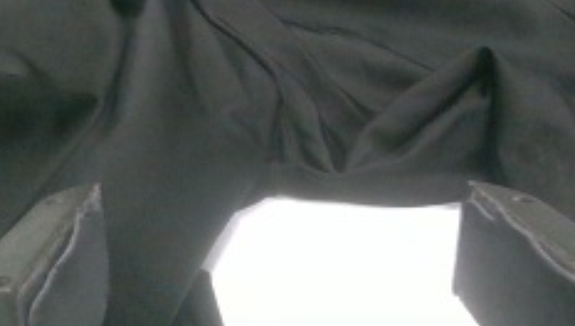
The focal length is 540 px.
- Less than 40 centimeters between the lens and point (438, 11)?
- Yes
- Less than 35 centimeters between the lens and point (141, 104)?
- Yes
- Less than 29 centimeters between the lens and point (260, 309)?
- Yes
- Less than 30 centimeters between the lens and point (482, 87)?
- Yes
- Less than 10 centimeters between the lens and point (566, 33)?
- No
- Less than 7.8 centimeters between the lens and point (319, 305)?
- No
